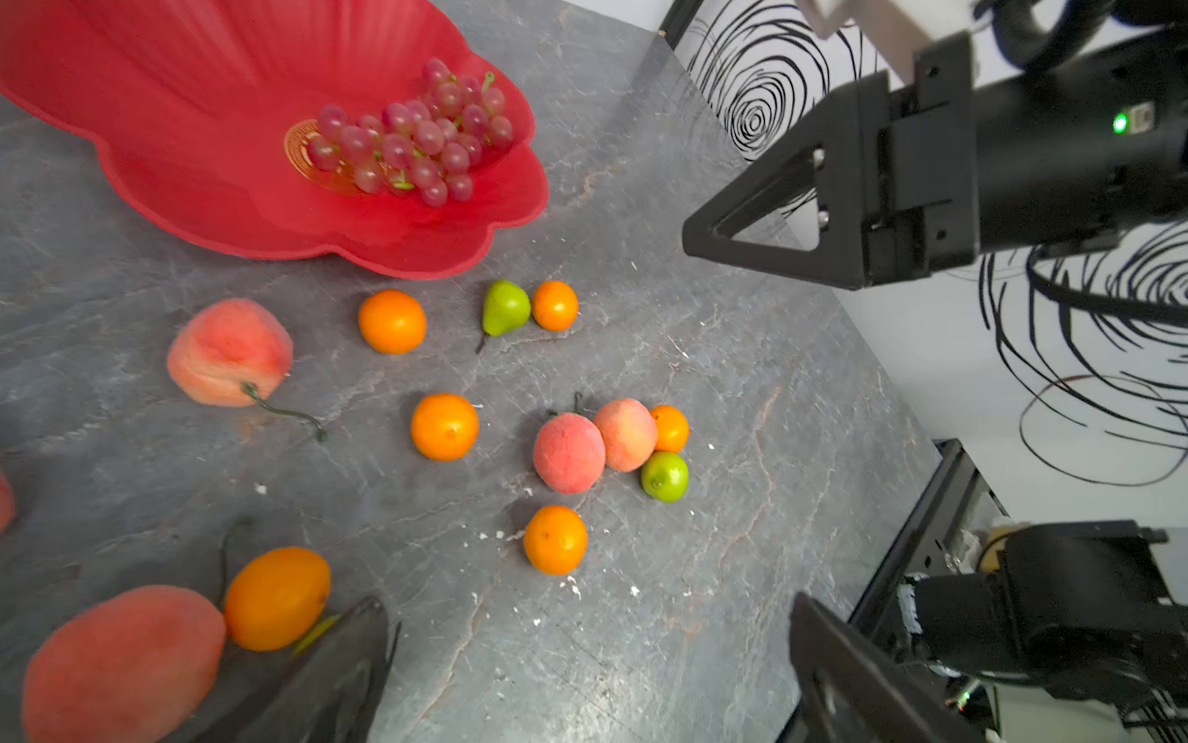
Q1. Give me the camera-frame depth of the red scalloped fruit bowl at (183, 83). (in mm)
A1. 233 millimeters.

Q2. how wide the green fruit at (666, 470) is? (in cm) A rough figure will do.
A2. 3 centimeters.

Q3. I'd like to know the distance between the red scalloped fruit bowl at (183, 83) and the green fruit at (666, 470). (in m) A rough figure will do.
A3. 0.35 meters.

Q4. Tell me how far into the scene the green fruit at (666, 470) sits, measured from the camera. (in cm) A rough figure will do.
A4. 26 centimeters.

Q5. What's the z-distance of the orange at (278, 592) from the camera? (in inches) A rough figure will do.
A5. 6 inches.

